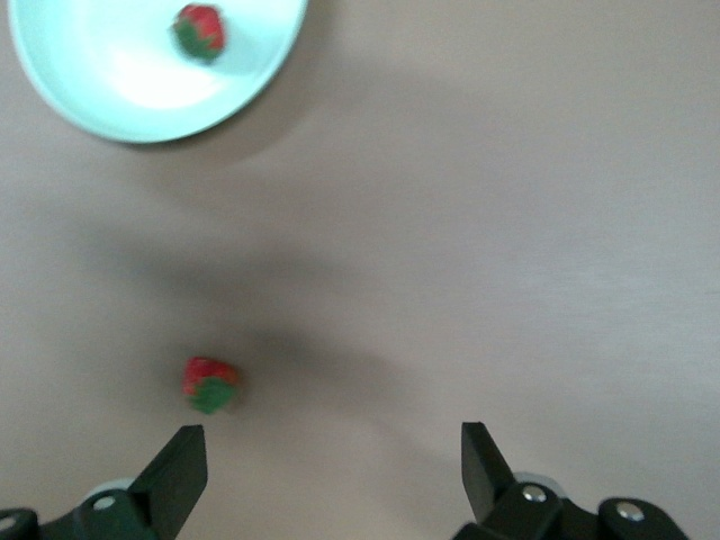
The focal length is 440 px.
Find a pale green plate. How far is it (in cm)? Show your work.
Pixel: (114, 79)
Edges: (25, 72), (276, 72)
Span in the image = 276 − 25 = 251 px
Actual span ≈ 16.3 cm
Distance = focal length × actual span / span in the image = 440 × 16.3 / 251 = 28.6 cm
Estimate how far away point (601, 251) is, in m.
0.257
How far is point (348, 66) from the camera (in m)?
0.278
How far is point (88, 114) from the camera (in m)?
0.276
